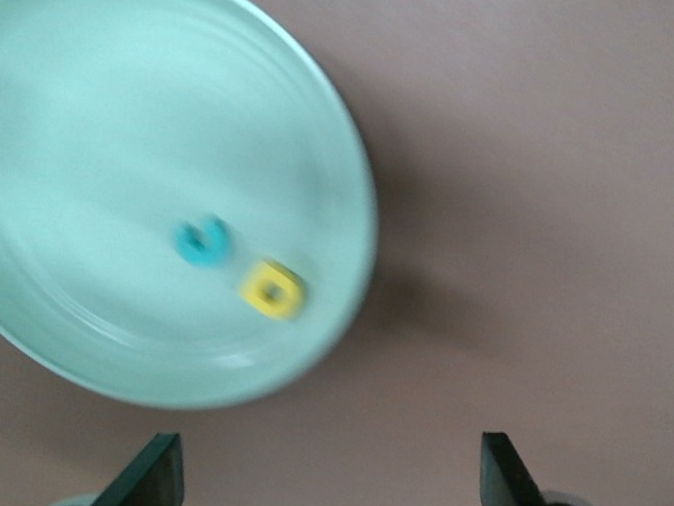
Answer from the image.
Query: How far apart are the green plate near (87,103) and the surface at (117,63) in real space, point to point?
[A] 0.024m [B] 0.008m [C] 0.013m
Result: A
Query: Could you estimate how far the green plate near (87,103) is from the camera?
[A] 0.106m [B] 0.023m [C] 0.228m [D] 0.050m
Result: C
Query: Guess how far the surface at (665,457) is from the lens.
[A] 0.161m [B] 0.273m [C] 0.462m
Result: B
Query: What is the distance between the surface at (201,59) and the surface at (665,457), measured point to point?
[A] 0.163m [B] 0.318m
Result: B
